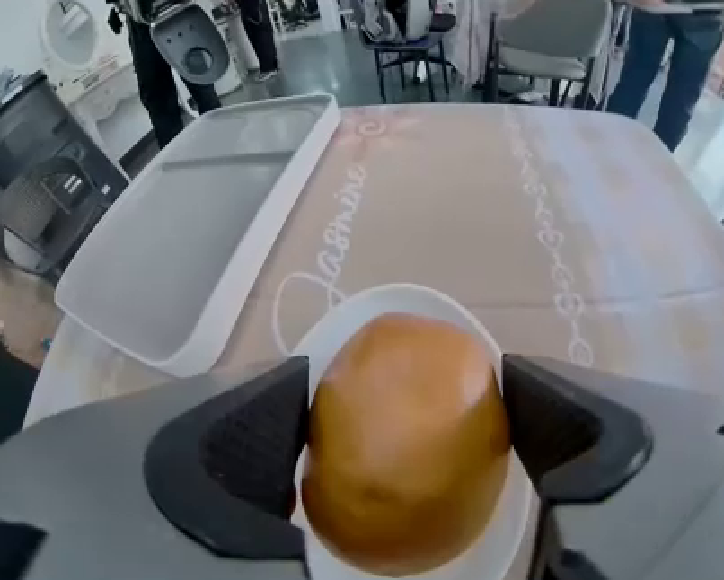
Input: Which is more close to camera, pixel (304, 79) or pixel (516, 304)?
Output: The closer one is pixel (516, 304).
Input: I want to know how far pixel (164, 184) is from the camera.
Output: About 24.6 cm from the camera.
Input: how far away is pixel (241, 117) from pixel (304, 79)
Output: Estimated: 253.6 cm.
Input: Which lies at the greater depth: pixel (487, 225) or pixel (241, 117)?
Output: I'd go with pixel (241, 117).
